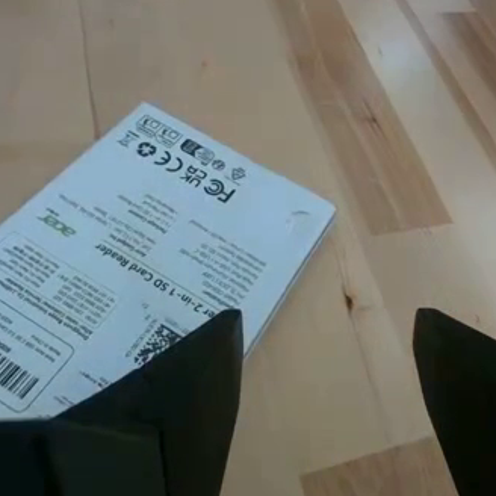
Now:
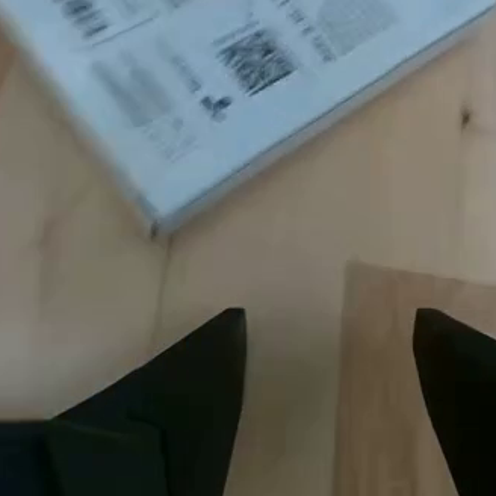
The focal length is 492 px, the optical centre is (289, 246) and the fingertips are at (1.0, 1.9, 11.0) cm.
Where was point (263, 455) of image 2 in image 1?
out of view
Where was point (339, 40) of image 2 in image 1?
[225, 304]
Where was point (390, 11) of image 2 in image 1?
[257, 259]
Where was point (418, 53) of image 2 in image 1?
[294, 276]
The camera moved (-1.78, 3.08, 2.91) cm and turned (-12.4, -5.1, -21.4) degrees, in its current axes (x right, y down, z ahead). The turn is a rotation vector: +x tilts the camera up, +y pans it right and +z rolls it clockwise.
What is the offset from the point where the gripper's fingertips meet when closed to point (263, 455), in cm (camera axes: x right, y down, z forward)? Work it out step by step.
In image 1: out of view, so can't triangulate
Depth ≈ 10.8 cm
Right of the camera = (x − centre x) × depth / focal length = (263 − 289) × 10.8 / 492 = -0.6 cm
Down from the camera = (y − centre y) × depth / focal length = (455 − 246) × 10.8 / 492 = 4.6 cm
From the fingertips = (right, down, depth) − fingertips = (-0.6, 4.6, 10.8) − (1.0, 1.9, 11.0) = (-1.6, 2.7, -0.2) cm
If I closed now, would that point be between the fingertips? no
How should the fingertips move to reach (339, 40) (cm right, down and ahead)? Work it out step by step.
In image 1: (225, 304)
Lens distortion: small
With the camera's turn undone = (225, 304) rotated by (12.4, 5.1, 21.4) degrees = (271, 180)
Shift in y = 180 − 40 = 140 px
Pixels from centre = 180 − 246 = -66 px
Depth = (focal length × move down − pixels from centre × move ahead) / shift = (492 × 3.08 − (-66) × 2.91) / 140 = (1515.36 − (-192.06)) / 140 = 1707.42 / 140 = 12.2 cm
Right of the camera = (x − centre x) × depth / focal length = (339 − 289) × 12.2 / 492 = 1.2 cm
Down from the camera = (y − centre y) × depth / focal length = (40 − 246) × 12.2 / 492 = -5.1 cm
From the fingertips = (right, down, depth) − fingertips = (1.2, -5.1, 12.2) − (1.0, 1.9, 11.0) = (0.2, -7.0, 1.2) cm
If I closed now, would that point be between the fingertips? no
